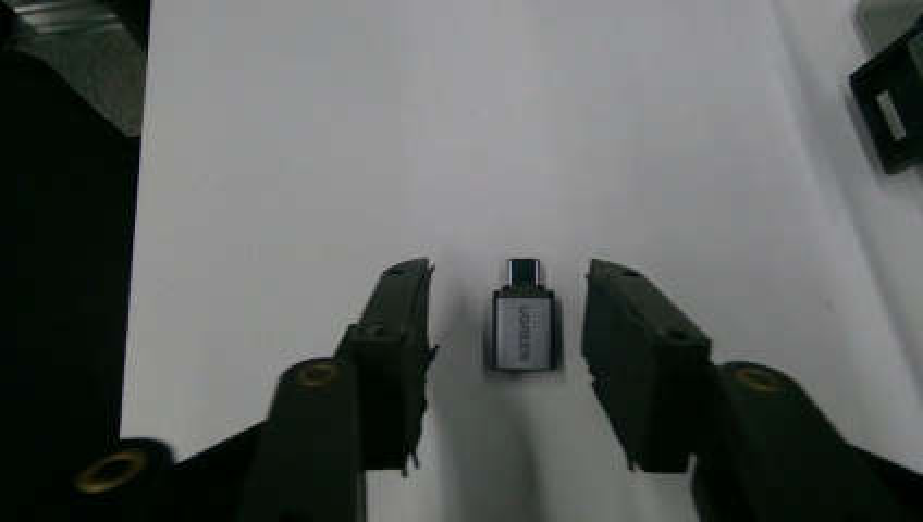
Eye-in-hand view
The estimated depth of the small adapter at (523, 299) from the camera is 10.9 centimetres.
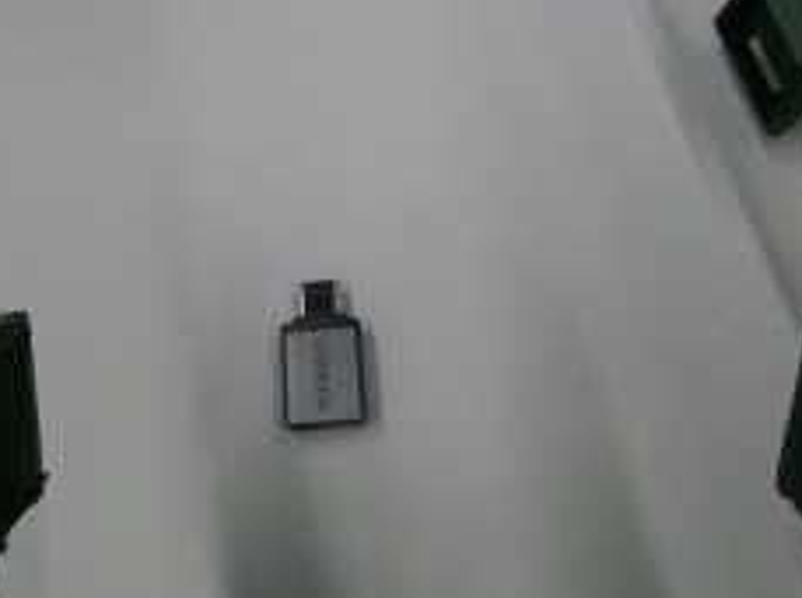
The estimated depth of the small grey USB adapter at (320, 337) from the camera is 13.4 centimetres.
